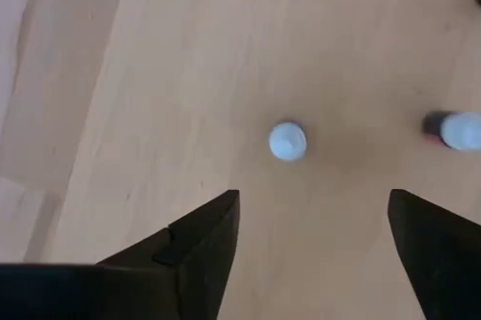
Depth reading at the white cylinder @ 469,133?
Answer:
14 centimetres
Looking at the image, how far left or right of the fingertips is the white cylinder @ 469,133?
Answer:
8 centimetres to the right
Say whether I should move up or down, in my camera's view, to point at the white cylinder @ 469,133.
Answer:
up
